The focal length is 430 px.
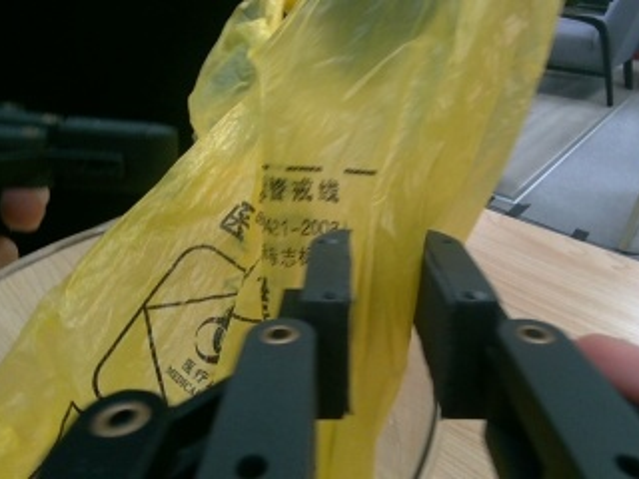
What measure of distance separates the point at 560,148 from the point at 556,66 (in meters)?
1.002

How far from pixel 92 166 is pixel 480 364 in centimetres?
16.7

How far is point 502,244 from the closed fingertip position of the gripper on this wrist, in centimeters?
36.2

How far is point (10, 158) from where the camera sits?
16.1 centimetres

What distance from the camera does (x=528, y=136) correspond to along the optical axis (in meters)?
2.314

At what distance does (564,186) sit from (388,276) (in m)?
2.067

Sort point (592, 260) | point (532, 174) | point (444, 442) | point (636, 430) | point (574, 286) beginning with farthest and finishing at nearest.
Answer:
point (532, 174) > point (592, 260) > point (574, 286) > point (444, 442) > point (636, 430)

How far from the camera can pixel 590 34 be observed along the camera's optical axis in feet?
8.578

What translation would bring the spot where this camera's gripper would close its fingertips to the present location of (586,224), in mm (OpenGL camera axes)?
(1018, 67, -1500)

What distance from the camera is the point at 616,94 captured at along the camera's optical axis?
113.51 inches

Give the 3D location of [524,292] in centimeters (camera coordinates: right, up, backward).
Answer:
(18.1, -4.7, -37.1)

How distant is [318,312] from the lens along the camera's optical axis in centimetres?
7.4

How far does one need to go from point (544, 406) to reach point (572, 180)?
7.145 ft

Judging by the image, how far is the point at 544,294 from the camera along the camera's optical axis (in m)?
0.366

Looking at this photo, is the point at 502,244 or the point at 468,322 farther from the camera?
the point at 502,244

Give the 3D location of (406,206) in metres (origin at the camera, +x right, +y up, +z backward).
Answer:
(0.021, 0.008, -0.103)

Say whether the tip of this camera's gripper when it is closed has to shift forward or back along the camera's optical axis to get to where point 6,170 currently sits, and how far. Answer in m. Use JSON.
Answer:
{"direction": "forward", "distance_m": 0.049}

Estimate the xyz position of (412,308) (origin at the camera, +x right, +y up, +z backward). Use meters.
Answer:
(0.022, -0.016, -0.100)

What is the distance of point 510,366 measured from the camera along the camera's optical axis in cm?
6.1

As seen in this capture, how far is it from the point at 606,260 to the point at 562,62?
2977mm

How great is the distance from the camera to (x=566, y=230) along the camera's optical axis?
5.188 ft

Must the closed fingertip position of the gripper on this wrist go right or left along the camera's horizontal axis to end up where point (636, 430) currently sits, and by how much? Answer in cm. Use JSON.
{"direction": "right", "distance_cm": 2.0}

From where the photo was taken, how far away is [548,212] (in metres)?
1.687

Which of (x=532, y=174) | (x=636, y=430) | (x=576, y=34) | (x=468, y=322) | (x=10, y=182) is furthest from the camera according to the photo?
(x=576, y=34)

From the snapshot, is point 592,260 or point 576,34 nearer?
point 592,260

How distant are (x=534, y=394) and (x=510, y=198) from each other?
6.242ft
